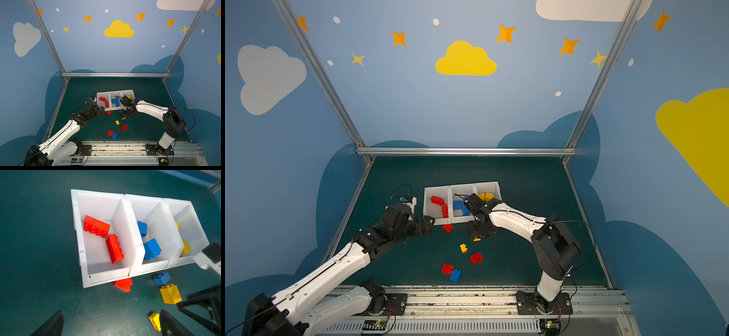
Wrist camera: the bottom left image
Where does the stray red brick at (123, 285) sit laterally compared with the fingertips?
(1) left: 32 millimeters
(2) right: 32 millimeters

2

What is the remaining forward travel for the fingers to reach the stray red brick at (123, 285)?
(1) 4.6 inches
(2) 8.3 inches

1

